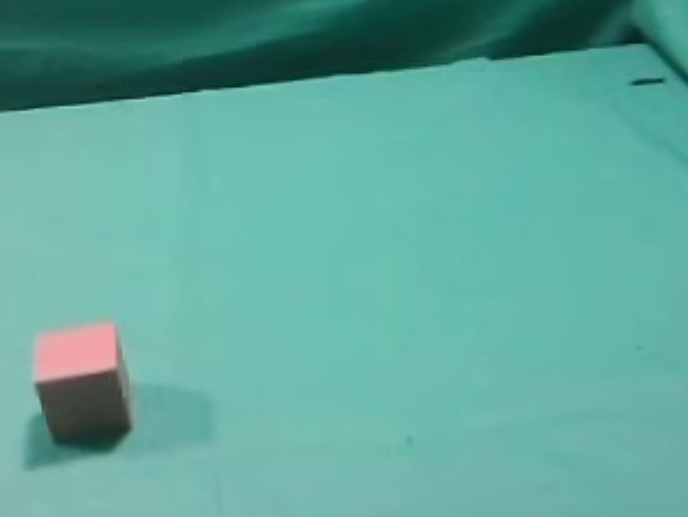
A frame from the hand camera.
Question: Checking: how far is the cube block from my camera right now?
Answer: 38.7 cm

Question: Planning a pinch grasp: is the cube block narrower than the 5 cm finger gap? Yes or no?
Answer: Yes

